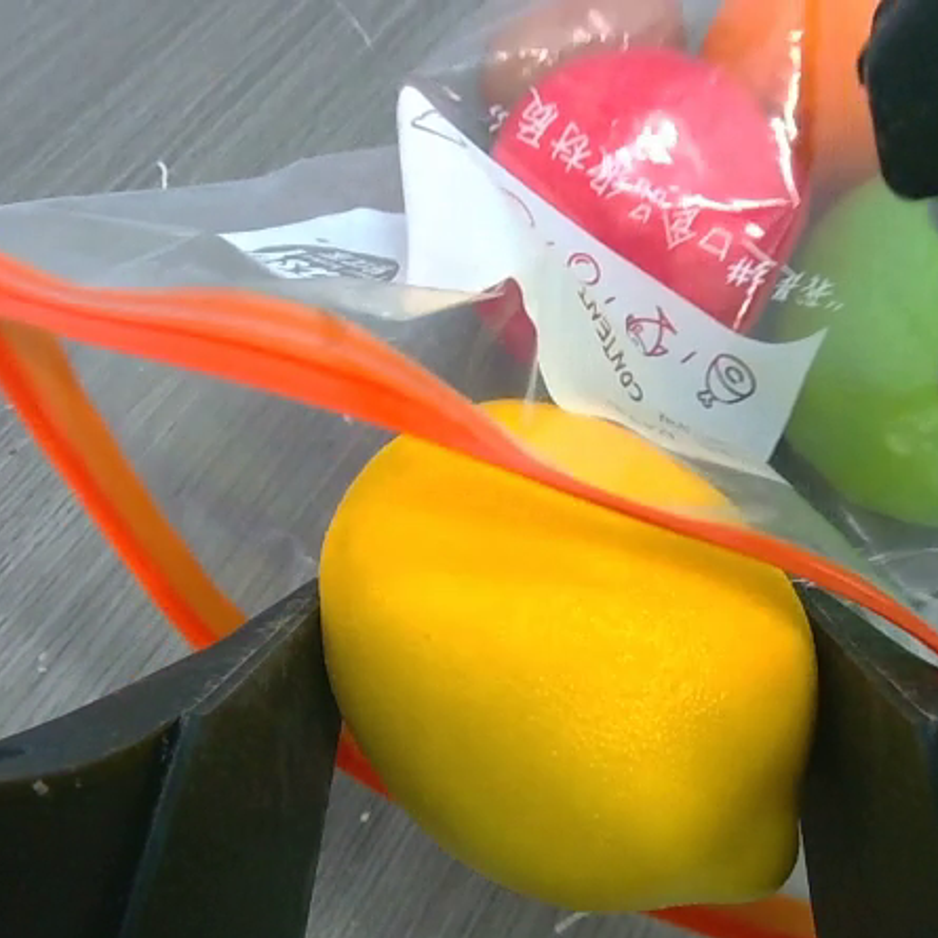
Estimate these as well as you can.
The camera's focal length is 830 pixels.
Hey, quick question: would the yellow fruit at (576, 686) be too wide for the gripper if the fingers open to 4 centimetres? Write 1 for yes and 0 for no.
1

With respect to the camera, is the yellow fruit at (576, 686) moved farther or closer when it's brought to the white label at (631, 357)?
Farther

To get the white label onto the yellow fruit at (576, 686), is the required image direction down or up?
Down

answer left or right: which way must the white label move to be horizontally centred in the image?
Left

